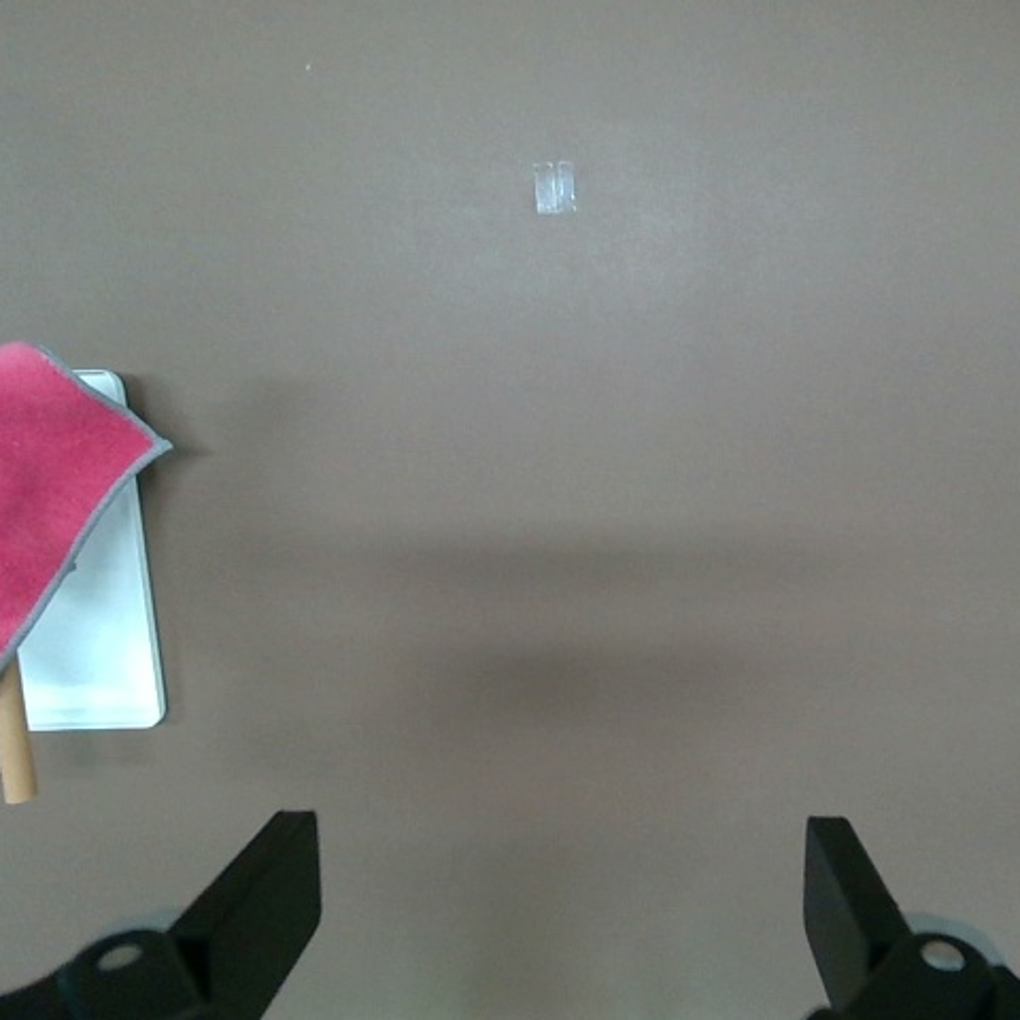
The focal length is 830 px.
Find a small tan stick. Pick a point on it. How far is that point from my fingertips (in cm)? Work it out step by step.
Where the fingertips would meet: pixel (567, 830), depth: about 16.4 cm
Small tan stick: pixel (15, 751), depth: about 46.2 cm
Ahead = object depth - fingertip depth = 46.2 - 16.4 = 29.8 cm
Right of the fingertips: about -33.1 cm
Down from the fingertips: about 6.9 cm
Distance = sqrt(ahead^2 + right^2 + down^2) = sqrt(29.8^2 + (-33.1)^2 + 6.9^2) = 45.1 cm
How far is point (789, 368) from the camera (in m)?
0.528
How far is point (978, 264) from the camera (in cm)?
51.8
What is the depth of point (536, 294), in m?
0.517
